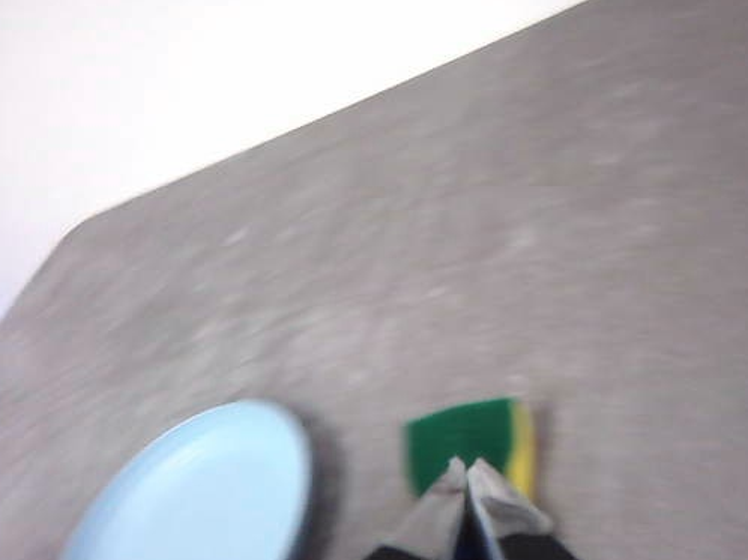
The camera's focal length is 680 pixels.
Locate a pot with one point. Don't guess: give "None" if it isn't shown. None
Locate a sponge and estimate the distance from the camera (centimeters). Don't guess: give "None" if it isn't shown. (464,442), 35 centimeters
Locate the plate and estimate the distance from the camera (centimeters). Don't guess: give "None" if it isn't shown. (187,520), 46 centimeters
